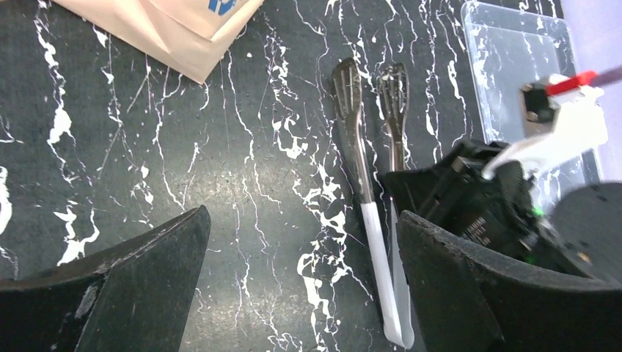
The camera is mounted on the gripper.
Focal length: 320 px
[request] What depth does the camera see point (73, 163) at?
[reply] 240 millimetres
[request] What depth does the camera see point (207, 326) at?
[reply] 260 millimetres
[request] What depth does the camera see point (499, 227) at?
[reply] 209 millimetres
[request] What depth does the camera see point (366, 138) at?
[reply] 345 millimetres
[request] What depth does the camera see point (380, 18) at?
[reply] 379 millimetres
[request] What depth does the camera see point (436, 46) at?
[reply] 409 millimetres
